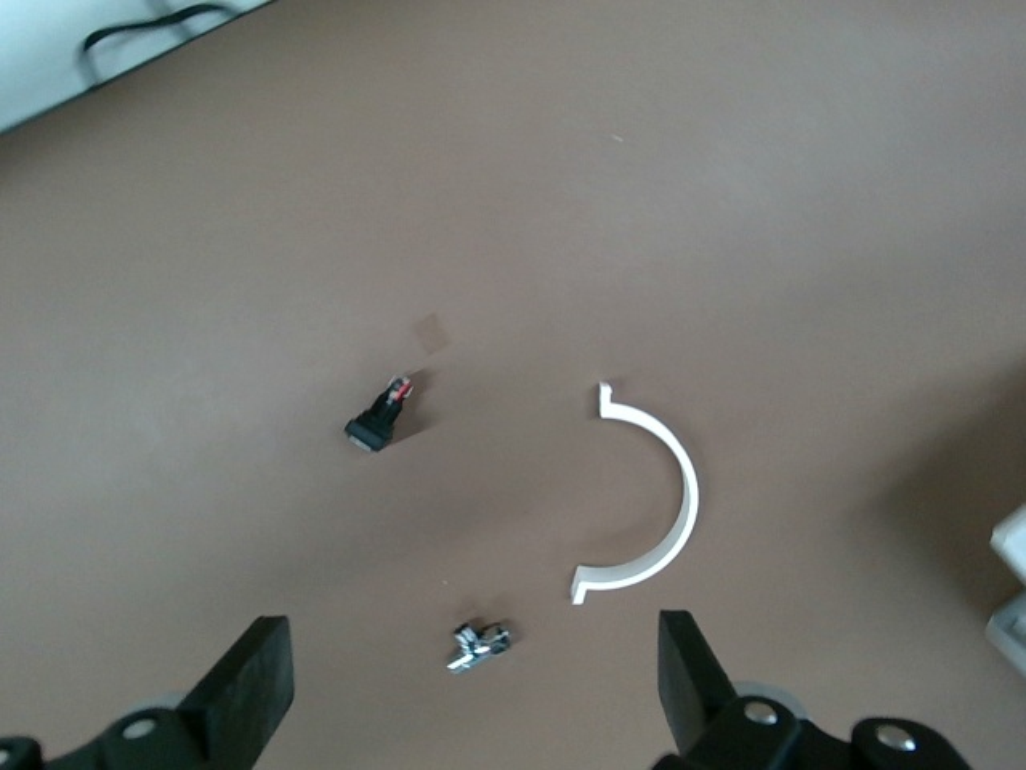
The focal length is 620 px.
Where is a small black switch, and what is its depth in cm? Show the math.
Position in the image: (377, 421)
Opposite edges: (357, 443), (411, 389)
Span in the image = √((411 − 357)² + (443 − 389)²) = 76 px
Actual span ≈ 6.2 cm
Distance = focal length × actual span / span in the image = 620 × 6.2 / 76 = 50.6 cm
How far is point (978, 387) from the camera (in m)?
0.51
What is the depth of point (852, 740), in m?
0.10
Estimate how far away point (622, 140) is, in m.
0.48
